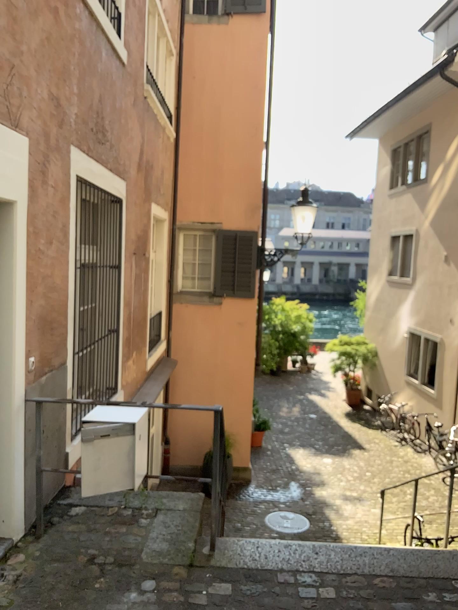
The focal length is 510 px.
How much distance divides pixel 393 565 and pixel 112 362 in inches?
116

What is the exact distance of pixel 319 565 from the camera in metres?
3.04

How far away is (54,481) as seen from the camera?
12.1ft

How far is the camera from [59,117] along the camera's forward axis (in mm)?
3521

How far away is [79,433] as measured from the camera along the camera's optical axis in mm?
2768

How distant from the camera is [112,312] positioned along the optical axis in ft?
16.1

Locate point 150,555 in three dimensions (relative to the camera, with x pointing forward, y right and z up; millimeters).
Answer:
(3037, -471, -1491)

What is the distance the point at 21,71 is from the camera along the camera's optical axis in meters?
2.88

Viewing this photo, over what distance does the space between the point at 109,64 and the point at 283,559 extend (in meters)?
4.30

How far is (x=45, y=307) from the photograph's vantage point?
11.3 ft

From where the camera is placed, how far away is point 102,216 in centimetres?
465

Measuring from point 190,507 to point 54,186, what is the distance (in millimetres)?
2424

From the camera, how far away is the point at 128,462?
2.86 m

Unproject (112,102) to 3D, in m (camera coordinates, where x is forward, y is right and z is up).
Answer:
(4.75, -1.09, 1.86)

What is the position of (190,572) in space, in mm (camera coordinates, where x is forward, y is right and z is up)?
(2906, -221, -1521)

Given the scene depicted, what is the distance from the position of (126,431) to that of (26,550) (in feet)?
3.37

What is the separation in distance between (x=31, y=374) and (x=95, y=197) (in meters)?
1.84
